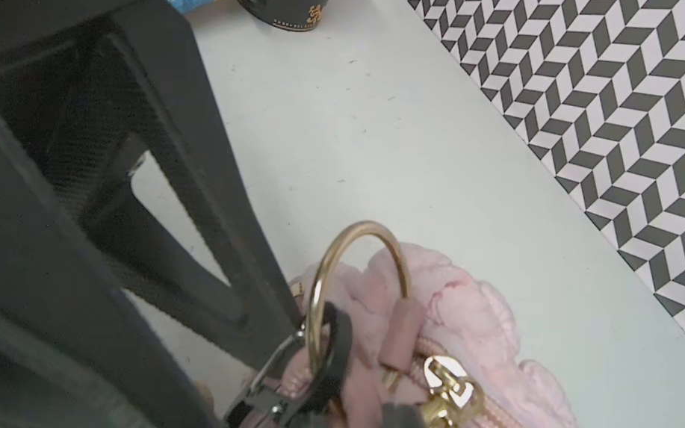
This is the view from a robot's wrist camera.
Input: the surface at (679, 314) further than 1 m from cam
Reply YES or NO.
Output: NO.
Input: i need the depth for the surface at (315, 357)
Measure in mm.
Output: Looks like 112 mm.
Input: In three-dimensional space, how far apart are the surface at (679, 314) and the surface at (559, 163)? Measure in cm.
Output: My estimate is 16.7 cm.
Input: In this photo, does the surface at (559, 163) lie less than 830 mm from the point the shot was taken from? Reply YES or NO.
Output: YES.
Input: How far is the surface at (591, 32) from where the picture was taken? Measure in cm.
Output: The surface at (591, 32) sits about 52.1 cm away.
